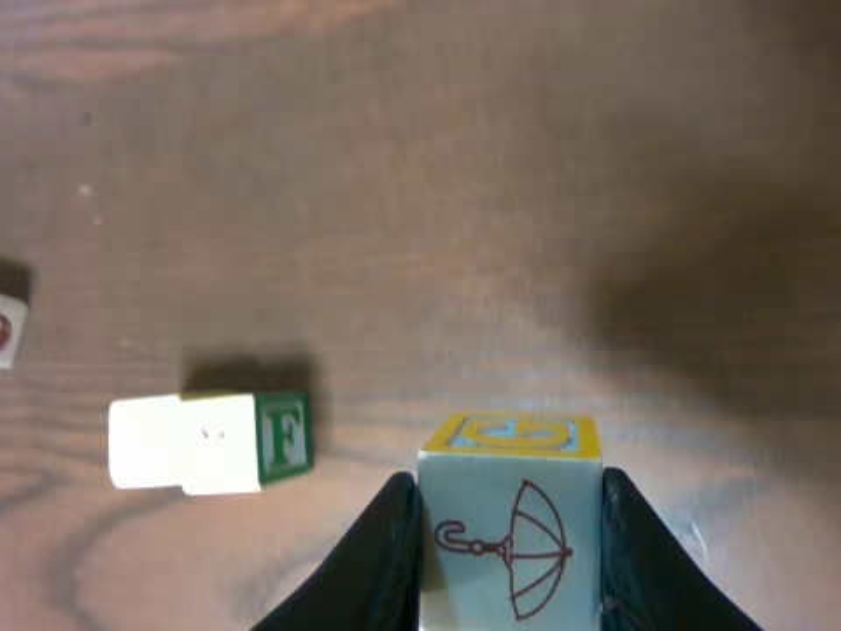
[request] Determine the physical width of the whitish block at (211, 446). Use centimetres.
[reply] 3.1 cm
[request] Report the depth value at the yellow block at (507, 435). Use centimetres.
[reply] 9.8 cm
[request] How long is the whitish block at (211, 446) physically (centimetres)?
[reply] 6.9 cm
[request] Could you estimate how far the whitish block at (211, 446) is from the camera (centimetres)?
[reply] 18.6 cm
